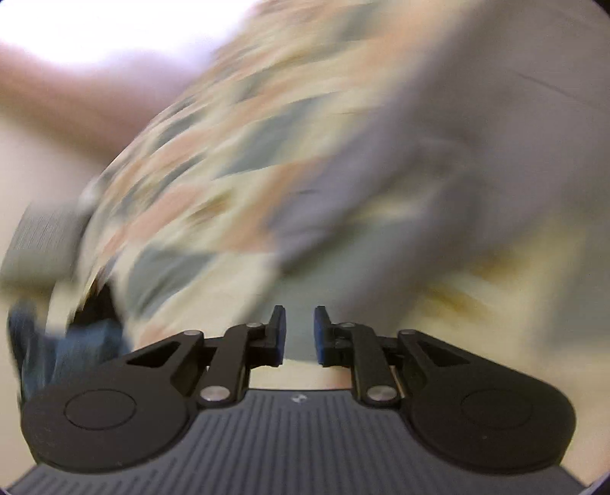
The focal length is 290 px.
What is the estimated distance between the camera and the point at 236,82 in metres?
0.631

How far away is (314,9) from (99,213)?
1.048 m

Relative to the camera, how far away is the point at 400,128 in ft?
0.784

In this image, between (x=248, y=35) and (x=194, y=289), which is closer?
(x=194, y=289)

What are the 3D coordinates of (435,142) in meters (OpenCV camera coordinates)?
(0.116, -0.086, 0.211)

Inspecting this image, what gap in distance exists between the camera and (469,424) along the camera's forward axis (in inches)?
1.71

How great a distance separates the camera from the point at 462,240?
17.2cm

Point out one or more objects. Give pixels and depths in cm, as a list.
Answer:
- quilt [198,160]: 52.5 cm
- grey garment [438,144]: 20.9 cm

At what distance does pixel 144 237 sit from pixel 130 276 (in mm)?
74

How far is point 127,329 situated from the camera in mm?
402

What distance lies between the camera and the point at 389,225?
0.707 ft

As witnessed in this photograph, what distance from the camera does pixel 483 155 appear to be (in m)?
0.176

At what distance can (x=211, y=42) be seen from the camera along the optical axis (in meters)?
1.314

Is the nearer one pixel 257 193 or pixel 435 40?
pixel 435 40

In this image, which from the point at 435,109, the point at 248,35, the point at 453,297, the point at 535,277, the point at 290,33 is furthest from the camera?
the point at 248,35

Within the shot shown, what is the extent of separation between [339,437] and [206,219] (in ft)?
1.273

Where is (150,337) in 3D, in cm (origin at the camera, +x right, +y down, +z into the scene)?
(-20.1, 12.7, 33.3)
